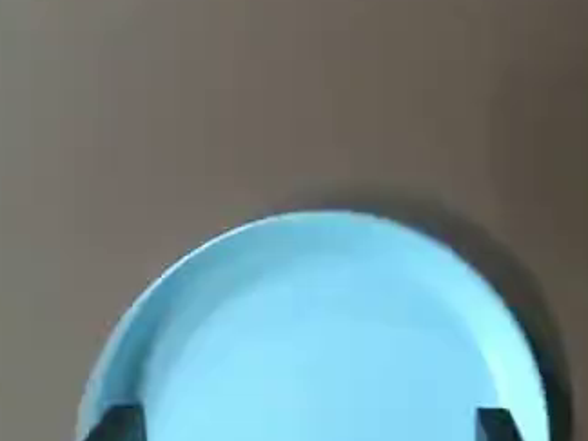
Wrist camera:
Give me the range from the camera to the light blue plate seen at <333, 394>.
29.8cm

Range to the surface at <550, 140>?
30.9cm

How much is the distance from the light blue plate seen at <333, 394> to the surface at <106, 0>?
19.6cm

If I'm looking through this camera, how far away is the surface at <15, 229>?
30.1cm

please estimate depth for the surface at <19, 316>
29.8cm

